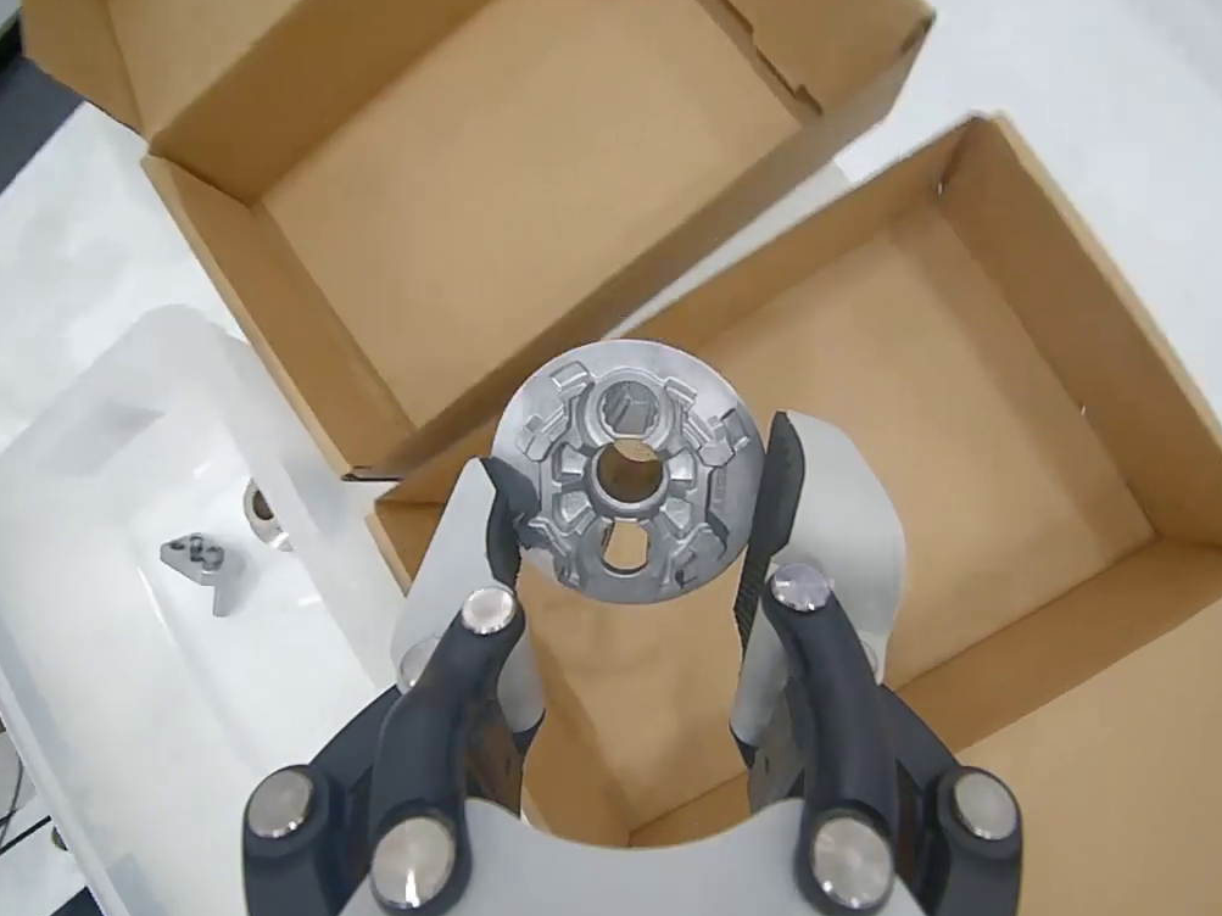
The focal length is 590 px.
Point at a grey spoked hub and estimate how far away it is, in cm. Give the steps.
Position in the image: (681, 454)
Endpoints: (595, 343), (674, 596)
Size in pixels = sqrt((674 - 595)^2 + (596 - 343)^2) = 265 px
Real size ≈ 5.5 cm
Depth = focal length * real size / size in pixels = 590 * 5.5 / 265 = 12.2 cm
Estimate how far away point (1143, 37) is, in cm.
37.0
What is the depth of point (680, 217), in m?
0.311
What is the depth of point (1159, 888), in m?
0.193
